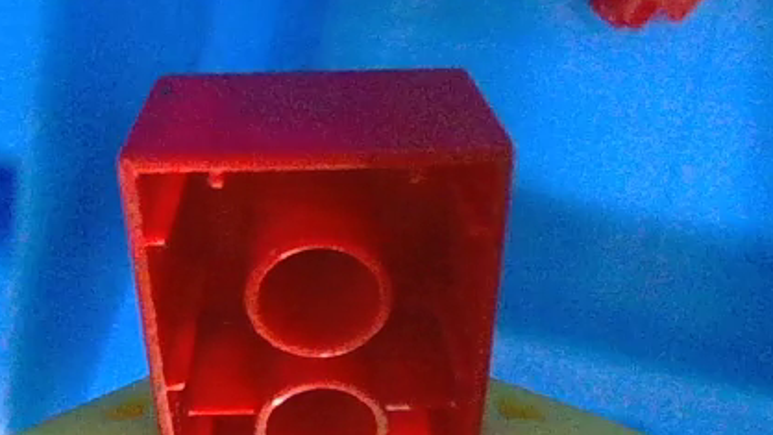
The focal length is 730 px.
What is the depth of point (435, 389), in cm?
7.1
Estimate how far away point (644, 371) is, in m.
0.17
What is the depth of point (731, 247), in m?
0.16
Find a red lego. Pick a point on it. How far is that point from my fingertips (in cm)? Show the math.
Where the fingertips would meet: pixel (326, 415), depth ~ 9.3 cm
Red lego: pixel (319, 213), depth ~ 6.8 cm
Ahead = object depth - fingertip depth = 6.8 - 9.3 = -2.5 cm
Right of the fingertips ~ -0.1 cm
Down from the fingertips ~ -2.8 cm
Distance = sqrt(ahead**2 + right**2 + down**2) = sqrt((-2.5)**2 + (-0.1)**2 + (-2.8)**2) = 3.8 cm
